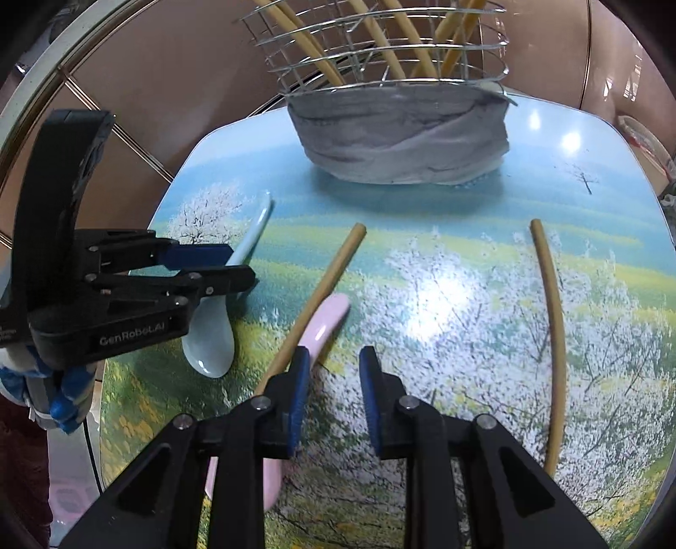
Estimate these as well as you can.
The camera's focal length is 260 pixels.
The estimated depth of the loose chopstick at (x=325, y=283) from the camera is 15.6 cm.
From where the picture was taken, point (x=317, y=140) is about 14.3 cm away.
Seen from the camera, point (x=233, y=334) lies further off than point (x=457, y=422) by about 10.0 cm.
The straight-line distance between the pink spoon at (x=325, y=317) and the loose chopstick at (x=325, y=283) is 2.3 cm.
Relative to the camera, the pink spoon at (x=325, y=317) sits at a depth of 14.4 cm.
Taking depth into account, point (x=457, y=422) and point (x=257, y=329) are 13.3 cm apart.
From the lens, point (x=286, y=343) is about 15.0 cm away.
